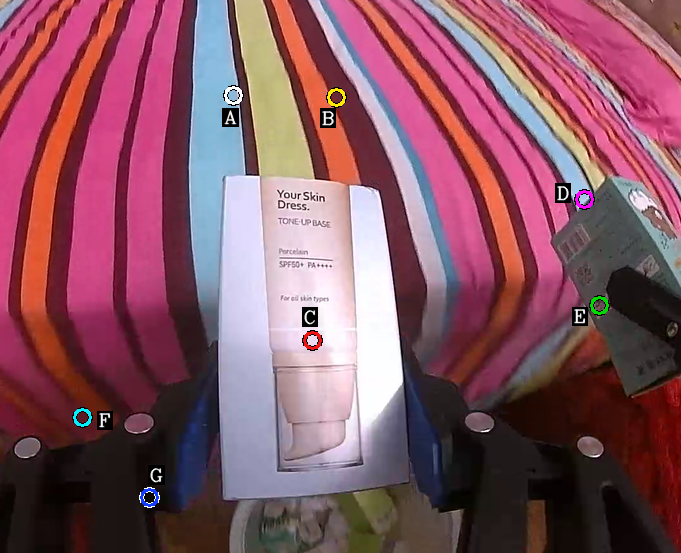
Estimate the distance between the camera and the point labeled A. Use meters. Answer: 0.229 m.
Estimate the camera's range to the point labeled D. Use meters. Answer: 0.267 m.
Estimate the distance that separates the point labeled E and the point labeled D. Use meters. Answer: 0.169 m.
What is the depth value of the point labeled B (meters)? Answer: 0.249 m.
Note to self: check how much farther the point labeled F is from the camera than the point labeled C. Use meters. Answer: 0.121 m.
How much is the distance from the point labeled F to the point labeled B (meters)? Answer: 0.285 m.
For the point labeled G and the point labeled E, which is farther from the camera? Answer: The point labeled E.
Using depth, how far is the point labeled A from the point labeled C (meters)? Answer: 0.202 m.
